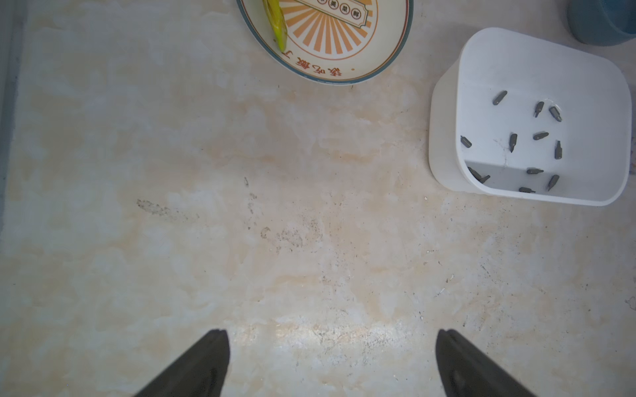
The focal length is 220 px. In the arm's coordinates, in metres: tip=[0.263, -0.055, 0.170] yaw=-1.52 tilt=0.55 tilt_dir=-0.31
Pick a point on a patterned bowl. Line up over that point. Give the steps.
Patterned bowl: pixel (345, 36)
Where the gripper would land: (291, 259)
Offset right in the picture ≈ 0.060 m
Offset up in the picture ≈ 0.243 m
Picture right, in the arm's axes = (cos(yaw), sin(yaw)) = (cos(-1.52), sin(-1.52)) = (0.051, -0.999)
Picture up, in the arm's axes = (-sin(yaw), cos(yaw)) = (0.999, 0.051)
Move = offset right × picture right + offset up × picture up = 0.060 × (0.051, -0.999) + 0.243 × (0.999, 0.051) = (0.246, -0.048) m
Goal = tip + move = (0.263, -0.055) + (0.246, -0.048) = (0.509, -0.103) m
Distance to move = √(0.246² + (-0.048)²) = 0.251 m
Lined up before moving (within 0.02 m)? 0.251 ≥ 0.02, so no
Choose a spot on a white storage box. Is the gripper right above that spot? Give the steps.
White storage box: pixel (542, 70)
Where the gripper would land: (291, 259)
Offset right in the picture ≈ 0.304 m
Offset up in the picture ≈ 0.215 m
Picture right, in the arm's axes = (cos(yaw), sin(yaw)) = (cos(-1.52), sin(-1.52)) = (0.051, -0.999)
Picture up, in the arm's axes = (-sin(yaw), cos(yaw)) = (0.999, 0.051)
Move = offset right × picture right + offset up × picture up = 0.304 × (0.051, -0.999) + 0.215 × (0.999, 0.051) = (0.230, -0.293) m
Goal = tip + move = (0.263, -0.055) + (0.230, -0.293) = (0.493, -0.348) m
Distance to move = √(0.230² + (-0.293)²) = 0.372 m
Lined up (within 0.02 m)? 0.372 ≥ 0.02, so no
